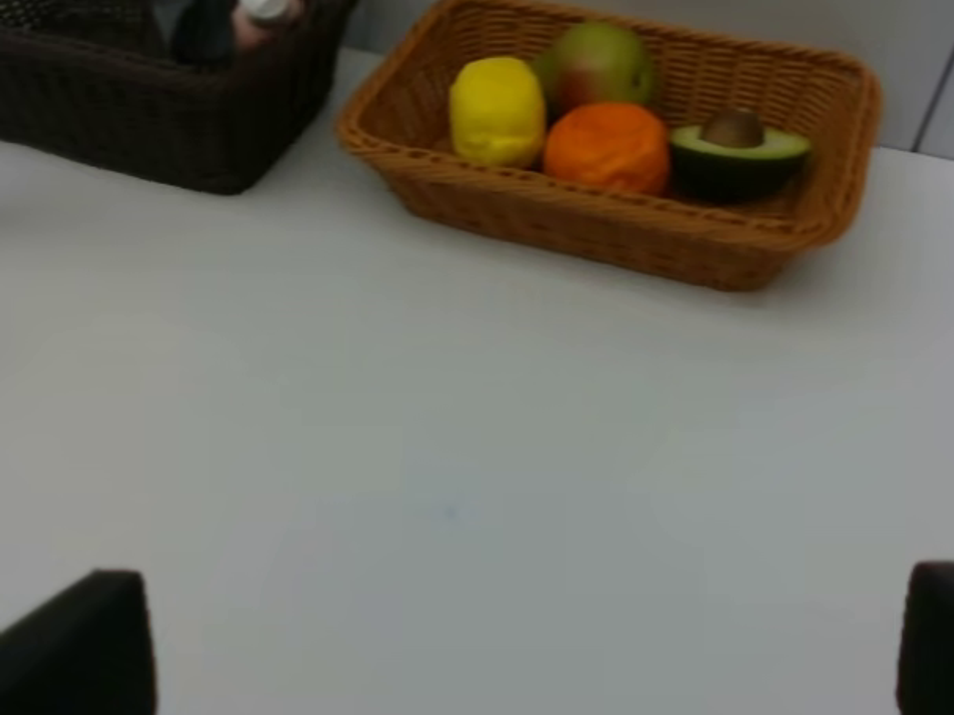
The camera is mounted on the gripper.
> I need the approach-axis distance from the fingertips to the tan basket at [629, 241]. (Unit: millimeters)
423 millimeters
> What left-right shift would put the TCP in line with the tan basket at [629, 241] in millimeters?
69 millimeters right
